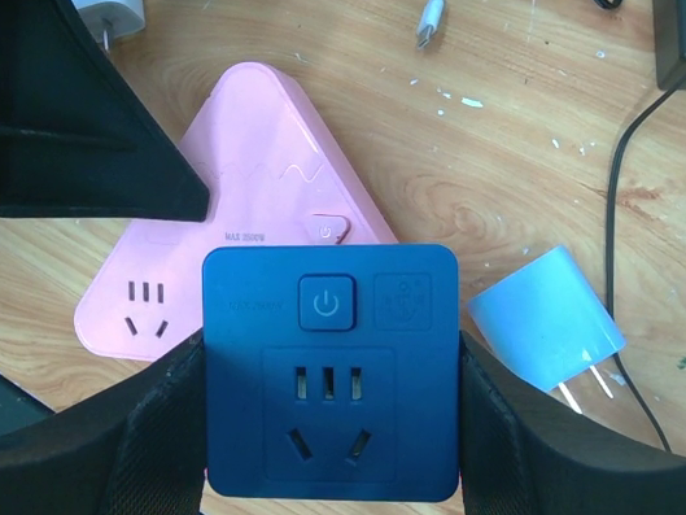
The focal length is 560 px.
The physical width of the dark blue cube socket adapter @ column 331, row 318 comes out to 2 in.
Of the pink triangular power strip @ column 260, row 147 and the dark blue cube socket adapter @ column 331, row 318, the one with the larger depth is the pink triangular power strip.
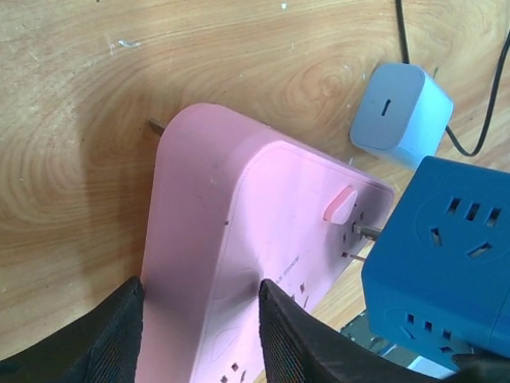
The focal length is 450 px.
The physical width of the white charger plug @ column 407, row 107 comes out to 2 in.
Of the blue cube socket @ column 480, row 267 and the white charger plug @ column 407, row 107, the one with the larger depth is the white charger plug.
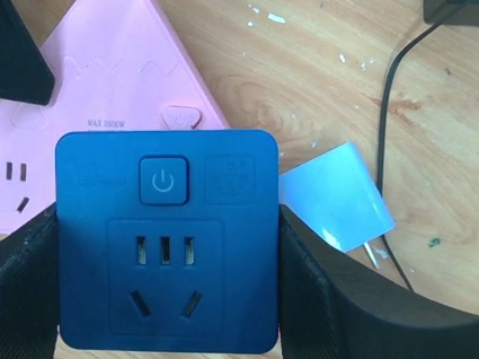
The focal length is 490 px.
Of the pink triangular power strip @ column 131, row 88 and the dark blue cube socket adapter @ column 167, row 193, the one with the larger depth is the pink triangular power strip.
